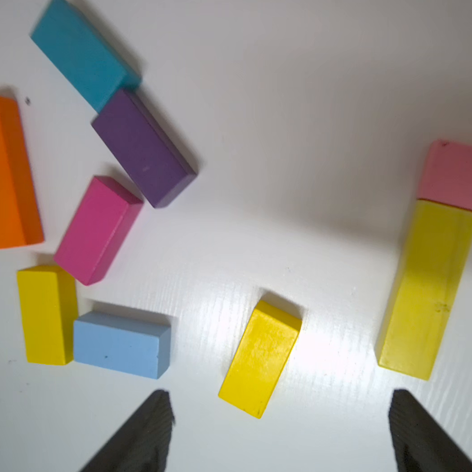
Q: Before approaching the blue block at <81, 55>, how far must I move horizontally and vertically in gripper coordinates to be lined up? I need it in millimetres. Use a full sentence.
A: In the gripper's own frame, pointing the fingers straight at the blue block at <81, 55> calls for a shift of 114mm to the left and 100mm up.
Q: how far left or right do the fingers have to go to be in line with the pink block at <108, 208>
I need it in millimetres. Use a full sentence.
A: I need to move sideways to line up with the pink block at <108, 208>, and the move is 102mm to the left.
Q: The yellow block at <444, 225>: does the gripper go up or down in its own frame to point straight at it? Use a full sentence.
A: For pointing at the yellow block at <444, 225>, the required vertical shift in the gripper frame is up.
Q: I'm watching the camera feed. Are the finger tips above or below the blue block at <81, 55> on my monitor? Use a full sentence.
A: In the 2D image, the finger tips are below the blue block at <81, 55>.
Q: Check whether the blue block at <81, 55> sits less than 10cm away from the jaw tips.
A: no
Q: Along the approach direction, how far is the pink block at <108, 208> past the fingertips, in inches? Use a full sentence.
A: To be level with the pink block at <108, 208>, the gripper must still advance 4in.
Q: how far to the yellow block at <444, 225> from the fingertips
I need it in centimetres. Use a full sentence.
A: The gap from the gripper tips to the yellow block at <444, 225> is around 12cm.
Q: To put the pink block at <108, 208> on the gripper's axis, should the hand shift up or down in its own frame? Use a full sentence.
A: To aim directly at the pink block at <108, 208>, the end effector must shift, in its own frame, up.
